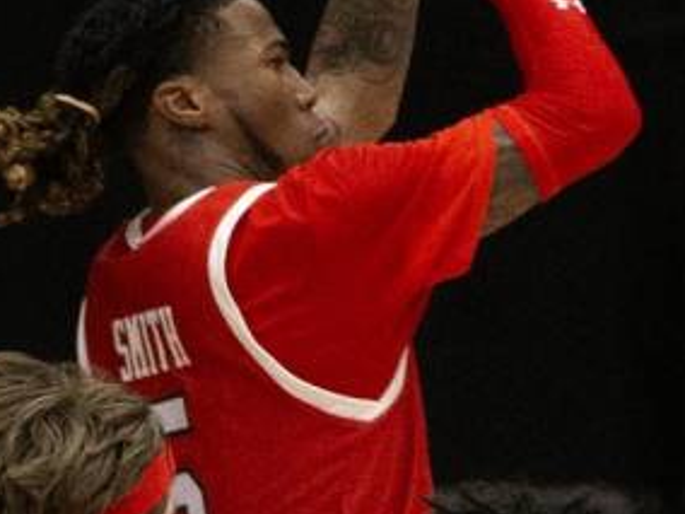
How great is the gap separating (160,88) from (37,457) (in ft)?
6.11

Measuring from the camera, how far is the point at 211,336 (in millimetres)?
8453

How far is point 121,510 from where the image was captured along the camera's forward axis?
6922 millimetres

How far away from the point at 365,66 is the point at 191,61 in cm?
49

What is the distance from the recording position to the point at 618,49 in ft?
44.5

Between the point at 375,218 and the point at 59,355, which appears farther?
the point at 59,355

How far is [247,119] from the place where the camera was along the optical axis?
874 centimetres

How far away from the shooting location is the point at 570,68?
27.9ft

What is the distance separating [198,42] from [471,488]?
157 cm

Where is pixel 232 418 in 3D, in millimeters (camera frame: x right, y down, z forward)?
(-143, 210, 8486)

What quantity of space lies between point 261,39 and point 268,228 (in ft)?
1.56

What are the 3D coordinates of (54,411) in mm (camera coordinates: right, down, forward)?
(-308, 165, 6993)

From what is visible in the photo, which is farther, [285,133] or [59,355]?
[59,355]

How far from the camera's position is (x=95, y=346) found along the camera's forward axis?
8.80 metres

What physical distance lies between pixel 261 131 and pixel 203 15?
17cm

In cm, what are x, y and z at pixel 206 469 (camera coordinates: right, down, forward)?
(-18, 28, 850)

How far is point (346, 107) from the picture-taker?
9.09 metres

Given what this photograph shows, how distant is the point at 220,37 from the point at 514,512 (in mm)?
1754

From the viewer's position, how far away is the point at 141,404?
7.13 metres

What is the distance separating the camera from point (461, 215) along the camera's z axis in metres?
8.38
